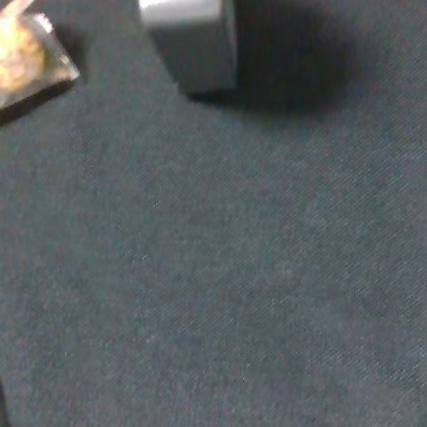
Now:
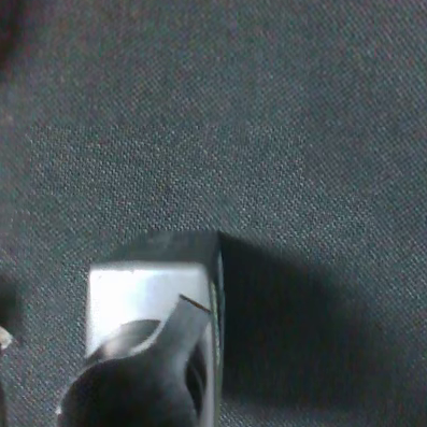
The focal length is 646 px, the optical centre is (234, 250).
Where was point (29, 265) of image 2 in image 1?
[91, 20]
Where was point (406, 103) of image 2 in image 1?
out of view
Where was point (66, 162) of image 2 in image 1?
out of view
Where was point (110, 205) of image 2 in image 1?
out of view
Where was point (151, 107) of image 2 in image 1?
out of view
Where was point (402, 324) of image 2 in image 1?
[379, 39]
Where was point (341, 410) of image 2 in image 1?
[337, 112]
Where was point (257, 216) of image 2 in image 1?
out of view
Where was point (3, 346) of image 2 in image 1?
[73, 78]
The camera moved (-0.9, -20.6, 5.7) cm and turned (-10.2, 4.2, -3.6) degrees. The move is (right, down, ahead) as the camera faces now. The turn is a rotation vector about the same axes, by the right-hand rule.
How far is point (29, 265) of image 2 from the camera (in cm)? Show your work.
In image 1: (91, 20)
Lens distortion: small
With the camera's turn undone = (91, 20) rotated by (10.2, -4.2, 3.6) degrees = (46, -138)
Disparity in y = -138 - 265 = -403 px
Pixels from centre = -138 - 250 = -388 px
Depth = (focal length * move down - pixels from centre * move ahead) / disparity = (646 * (-20.6) - (-388) * 5.7) / (-403) = (-13307.6 - (-2211.6)) / (-403) = -11096 / (-403) = 27.5 cm
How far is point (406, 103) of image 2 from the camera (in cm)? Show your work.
In image 1: out of view, so can't triangulate
Depth ≈ 27.1 cm
